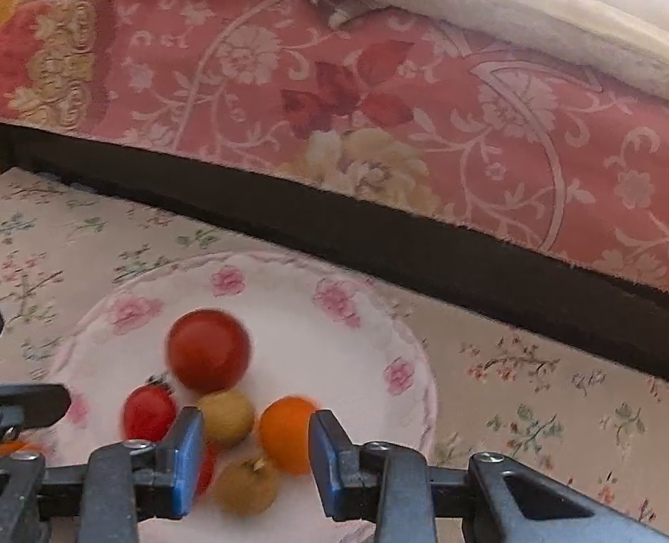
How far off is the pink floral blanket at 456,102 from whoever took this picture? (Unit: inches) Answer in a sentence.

The range from the camera to the pink floral blanket at 456,102 is 10.6 inches.

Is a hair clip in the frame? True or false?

False.

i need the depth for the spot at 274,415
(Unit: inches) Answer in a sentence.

The spot at 274,415 appears at a camera distance of 8.4 inches.

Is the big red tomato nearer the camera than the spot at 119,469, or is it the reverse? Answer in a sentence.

Of the two, the big red tomato and the spot at 119,469, the one nearest the camera is the spot at 119,469.

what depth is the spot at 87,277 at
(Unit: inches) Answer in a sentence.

The distance between the camera and the spot at 87,277 comes out to 12.1 inches.

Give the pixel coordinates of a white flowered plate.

360,327

